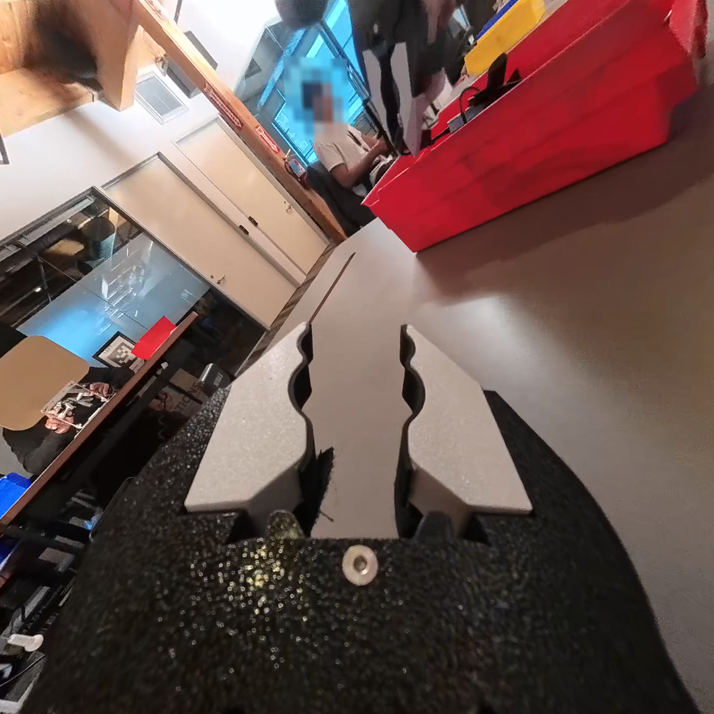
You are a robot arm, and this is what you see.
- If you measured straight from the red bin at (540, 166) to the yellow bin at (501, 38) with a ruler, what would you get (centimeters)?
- 161.5 centimetres.
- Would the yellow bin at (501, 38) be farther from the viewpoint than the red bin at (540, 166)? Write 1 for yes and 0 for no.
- 1
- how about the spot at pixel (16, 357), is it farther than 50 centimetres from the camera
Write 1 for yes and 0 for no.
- 1
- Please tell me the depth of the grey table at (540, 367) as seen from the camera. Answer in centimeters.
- 18.5 centimetres.
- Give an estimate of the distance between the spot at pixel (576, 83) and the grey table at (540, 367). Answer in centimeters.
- 21.6 centimetres.
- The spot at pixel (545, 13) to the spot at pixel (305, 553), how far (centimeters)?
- 202.2 centimetres.
